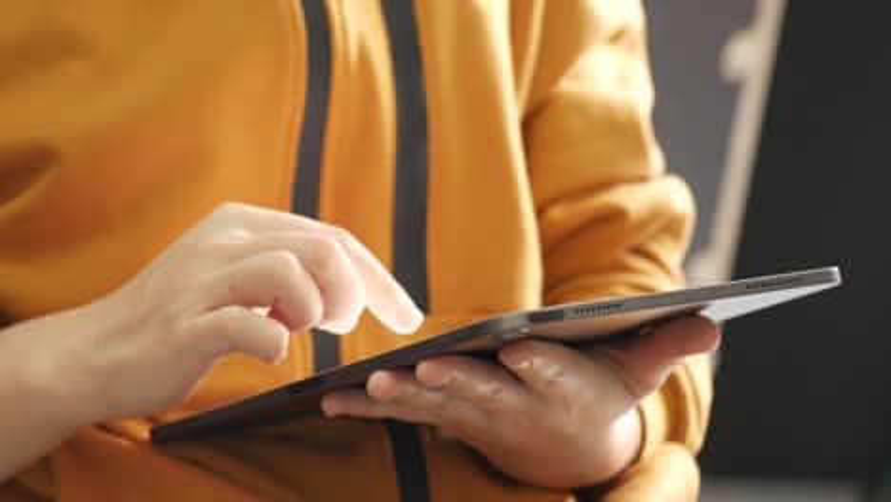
1. Is the surface at (311, 86) nearer the camera than the tablet at pixel (507, 331) is?
no
2. depth of the surface at (318, 92)
Measure in millimeters.
~880 mm
3. Could you estimate how far the surface at (278, 251) is from the camera, in millimeters?
~744 mm
4. If I drew a straight line from the tablet at pixel (507, 331) to the surface at (318, 92), how long would it be, in millimeters?
~222 mm
5. the depth at the surface at (301, 354), in millimeters?
~900 mm
6. Straight-line distance, the surface at (278, 251) to the surface at (311, 86), in millimeters?
~156 mm
